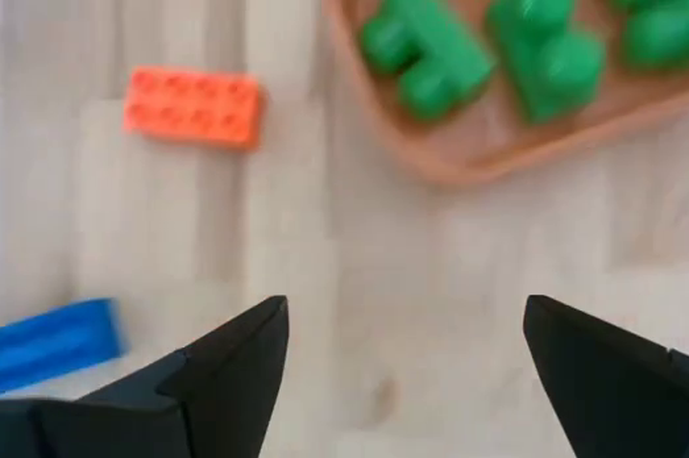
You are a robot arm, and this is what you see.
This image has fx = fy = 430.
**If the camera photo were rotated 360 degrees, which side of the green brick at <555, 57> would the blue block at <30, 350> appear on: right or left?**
left

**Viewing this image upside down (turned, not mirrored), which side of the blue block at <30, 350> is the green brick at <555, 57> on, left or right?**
left

